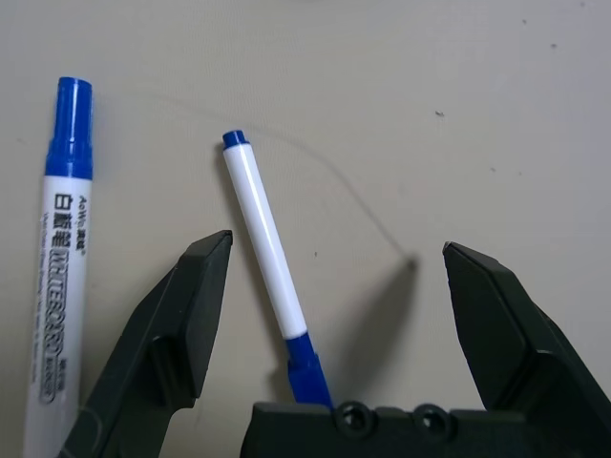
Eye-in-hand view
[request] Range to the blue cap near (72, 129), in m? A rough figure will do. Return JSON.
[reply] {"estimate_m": 0.12}
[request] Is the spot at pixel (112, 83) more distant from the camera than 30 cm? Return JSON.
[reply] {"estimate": false}
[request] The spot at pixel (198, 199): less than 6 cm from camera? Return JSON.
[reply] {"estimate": false}
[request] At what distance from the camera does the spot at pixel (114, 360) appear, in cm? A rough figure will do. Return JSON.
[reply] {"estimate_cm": 7}
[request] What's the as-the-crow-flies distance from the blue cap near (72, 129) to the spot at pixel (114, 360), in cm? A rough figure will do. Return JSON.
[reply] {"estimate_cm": 9}
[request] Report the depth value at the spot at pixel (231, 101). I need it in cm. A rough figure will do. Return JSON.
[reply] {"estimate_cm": 14}
